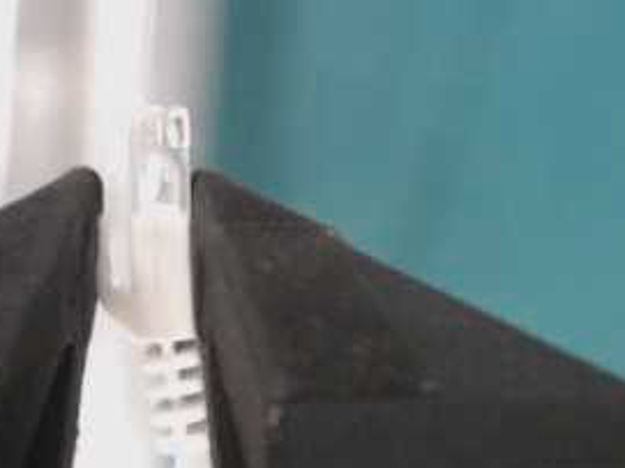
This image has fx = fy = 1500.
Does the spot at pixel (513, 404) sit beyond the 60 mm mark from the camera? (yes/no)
Yes

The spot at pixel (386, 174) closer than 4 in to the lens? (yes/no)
No

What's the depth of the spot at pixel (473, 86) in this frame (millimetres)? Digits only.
241

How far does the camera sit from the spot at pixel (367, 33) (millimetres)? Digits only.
234

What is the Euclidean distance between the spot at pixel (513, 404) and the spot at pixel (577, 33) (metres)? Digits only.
0.167

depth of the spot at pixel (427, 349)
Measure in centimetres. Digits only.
9.4

